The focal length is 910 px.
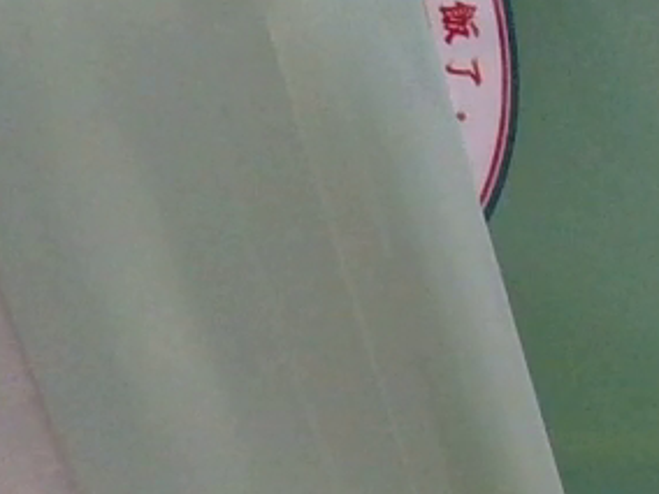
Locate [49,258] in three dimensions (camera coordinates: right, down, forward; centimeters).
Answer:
(-6.6, 0.3, 21.4)

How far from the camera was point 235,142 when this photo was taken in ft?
0.423

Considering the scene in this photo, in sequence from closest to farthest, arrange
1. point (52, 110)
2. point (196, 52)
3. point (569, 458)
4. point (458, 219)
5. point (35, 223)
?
point (458, 219) → point (196, 52) → point (52, 110) → point (35, 223) → point (569, 458)

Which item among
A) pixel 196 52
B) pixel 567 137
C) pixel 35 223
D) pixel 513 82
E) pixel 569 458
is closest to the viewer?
pixel 196 52

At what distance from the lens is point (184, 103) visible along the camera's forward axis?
138mm

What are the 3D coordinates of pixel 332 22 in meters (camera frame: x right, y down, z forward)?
(0.000, -0.023, 0.098)

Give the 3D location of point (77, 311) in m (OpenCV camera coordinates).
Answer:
(-0.058, 0.015, 0.208)

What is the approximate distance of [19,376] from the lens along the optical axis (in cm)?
25.6

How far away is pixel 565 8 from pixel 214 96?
0.787 feet

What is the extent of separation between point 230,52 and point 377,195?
3.7cm

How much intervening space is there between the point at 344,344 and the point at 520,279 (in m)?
0.274

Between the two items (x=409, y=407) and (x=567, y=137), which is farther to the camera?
(x=567, y=137)

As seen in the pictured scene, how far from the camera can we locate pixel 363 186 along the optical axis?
9.9 cm

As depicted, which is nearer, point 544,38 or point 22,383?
point 22,383

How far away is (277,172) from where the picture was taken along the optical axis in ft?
0.397

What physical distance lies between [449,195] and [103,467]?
0.162 metres

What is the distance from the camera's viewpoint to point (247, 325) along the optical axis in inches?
5.54

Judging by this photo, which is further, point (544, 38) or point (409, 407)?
point (544, 38)

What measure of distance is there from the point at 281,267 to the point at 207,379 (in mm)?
42

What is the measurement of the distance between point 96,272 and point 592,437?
25.4 centimetres

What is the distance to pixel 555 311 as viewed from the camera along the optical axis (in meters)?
0.373

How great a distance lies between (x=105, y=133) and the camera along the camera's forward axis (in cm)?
16.6

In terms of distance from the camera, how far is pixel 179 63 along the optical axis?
0.137m
